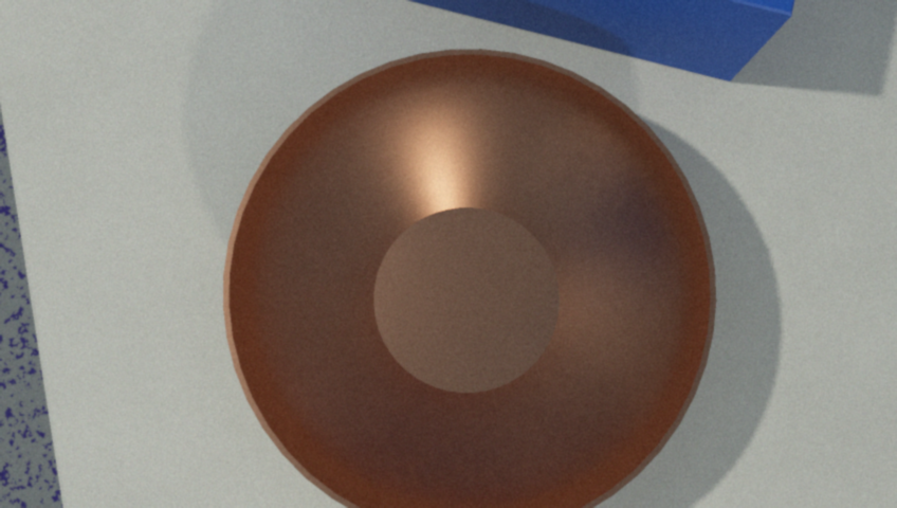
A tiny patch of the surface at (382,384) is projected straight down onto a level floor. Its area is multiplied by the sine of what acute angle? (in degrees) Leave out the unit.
52

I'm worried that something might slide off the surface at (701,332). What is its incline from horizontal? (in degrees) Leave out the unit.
64

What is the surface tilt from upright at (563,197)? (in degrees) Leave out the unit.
51

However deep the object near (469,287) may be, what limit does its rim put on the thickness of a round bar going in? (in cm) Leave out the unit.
17

